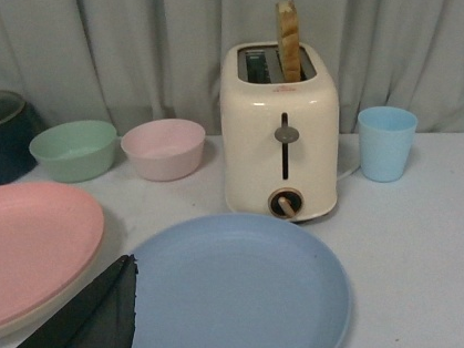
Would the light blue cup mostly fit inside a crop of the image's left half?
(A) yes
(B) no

(B) no

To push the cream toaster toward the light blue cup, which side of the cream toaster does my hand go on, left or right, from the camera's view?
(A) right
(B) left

(B) left

